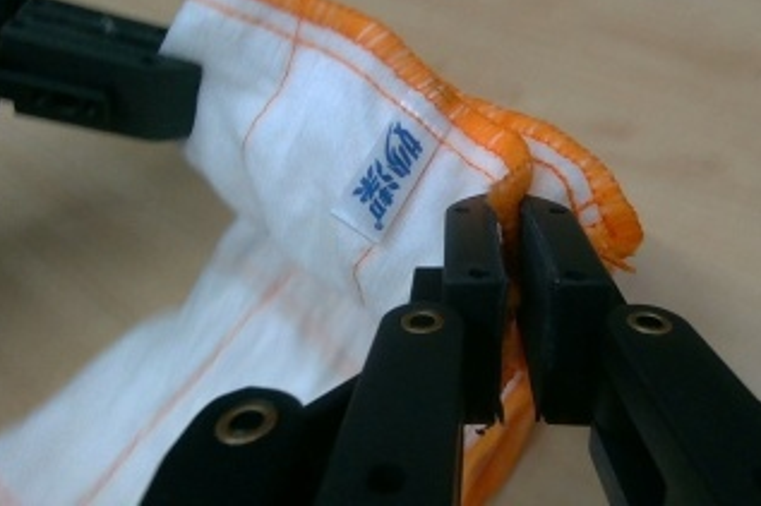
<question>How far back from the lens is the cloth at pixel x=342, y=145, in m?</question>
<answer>It's 0.105 metres away.</answer>
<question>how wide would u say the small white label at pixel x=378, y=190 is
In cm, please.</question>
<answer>1.0 centimetres, roughly.</answer>
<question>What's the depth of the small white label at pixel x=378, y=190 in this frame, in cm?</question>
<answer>Maybe 10.2 centimetres.</answer>
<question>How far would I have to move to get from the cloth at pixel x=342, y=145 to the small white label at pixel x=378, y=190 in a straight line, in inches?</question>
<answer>The distance is about 0.5 inches.</answer>
